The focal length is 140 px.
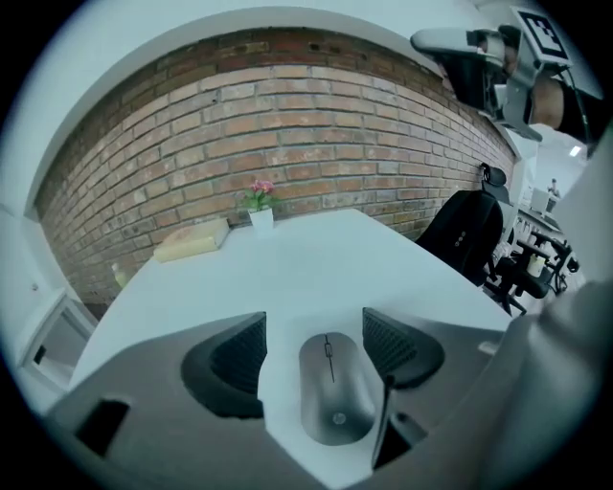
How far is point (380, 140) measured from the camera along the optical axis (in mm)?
466

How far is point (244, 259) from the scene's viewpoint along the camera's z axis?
1.066 feet

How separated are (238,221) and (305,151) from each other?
0.34 metres

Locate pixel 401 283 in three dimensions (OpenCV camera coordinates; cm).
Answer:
(15.4, 6.7, 21.3)

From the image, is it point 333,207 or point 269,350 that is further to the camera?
point 333,207

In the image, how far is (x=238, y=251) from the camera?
1.191 ft

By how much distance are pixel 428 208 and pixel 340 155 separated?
60.9 cm

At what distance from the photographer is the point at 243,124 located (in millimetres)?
355

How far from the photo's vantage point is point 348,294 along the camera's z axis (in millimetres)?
213

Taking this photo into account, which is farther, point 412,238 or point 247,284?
point 412,238

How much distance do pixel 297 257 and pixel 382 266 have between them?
0.17 m

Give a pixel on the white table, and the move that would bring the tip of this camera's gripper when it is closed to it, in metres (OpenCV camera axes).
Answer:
(315, 257), offset (0.005, -0.023, 0.196)

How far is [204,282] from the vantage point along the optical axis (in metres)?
0.27

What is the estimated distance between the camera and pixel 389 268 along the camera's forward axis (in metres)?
0.25

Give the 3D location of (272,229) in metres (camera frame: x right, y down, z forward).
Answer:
(-0.119, -0.046, 0.457)

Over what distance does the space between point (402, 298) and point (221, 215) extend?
56.9 cm

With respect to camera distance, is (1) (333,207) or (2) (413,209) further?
(2) (413,209)

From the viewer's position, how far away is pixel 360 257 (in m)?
0.29
